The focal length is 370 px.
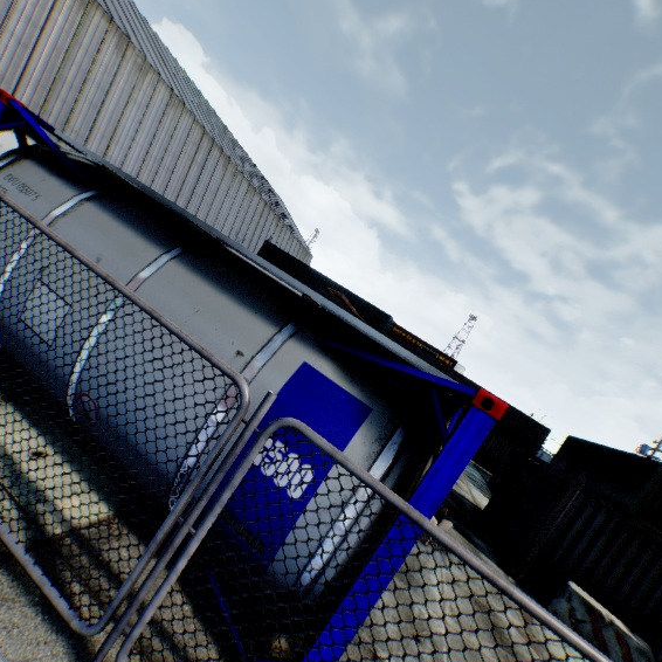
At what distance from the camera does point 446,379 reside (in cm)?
301

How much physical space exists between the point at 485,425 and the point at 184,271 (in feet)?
10.5

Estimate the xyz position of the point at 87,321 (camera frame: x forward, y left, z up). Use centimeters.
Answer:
(388, 252, 10)

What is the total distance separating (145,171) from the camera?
95.5 ft

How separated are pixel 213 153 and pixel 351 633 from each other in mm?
38890

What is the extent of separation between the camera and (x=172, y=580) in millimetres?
2394

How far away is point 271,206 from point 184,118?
18.0 m

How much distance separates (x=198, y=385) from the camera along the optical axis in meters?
3.44

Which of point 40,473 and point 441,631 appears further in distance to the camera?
point 441,631

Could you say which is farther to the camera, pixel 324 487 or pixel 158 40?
pixel 158 40

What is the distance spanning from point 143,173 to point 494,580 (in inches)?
1332

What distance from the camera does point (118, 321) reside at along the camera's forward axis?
3786 mm

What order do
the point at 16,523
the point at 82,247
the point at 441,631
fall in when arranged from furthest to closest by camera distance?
the point at 441,631 → the point at 82,247 → the point at 16,523

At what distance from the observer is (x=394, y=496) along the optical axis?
2139mm

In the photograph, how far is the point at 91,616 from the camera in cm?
251

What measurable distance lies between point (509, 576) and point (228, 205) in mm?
38754

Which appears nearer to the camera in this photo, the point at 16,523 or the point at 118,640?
the point at 118,640

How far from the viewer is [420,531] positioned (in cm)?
275

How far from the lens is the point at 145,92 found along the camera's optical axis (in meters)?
27.0

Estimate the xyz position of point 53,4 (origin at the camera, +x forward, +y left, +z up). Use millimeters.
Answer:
(20565, 15120, 17803)

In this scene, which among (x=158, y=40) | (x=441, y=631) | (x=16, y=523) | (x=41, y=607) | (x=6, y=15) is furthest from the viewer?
(x=158, y=40)

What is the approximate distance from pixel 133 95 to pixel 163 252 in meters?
29.7

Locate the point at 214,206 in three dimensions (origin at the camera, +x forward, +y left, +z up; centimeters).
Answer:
(3747, 1159, 1242)
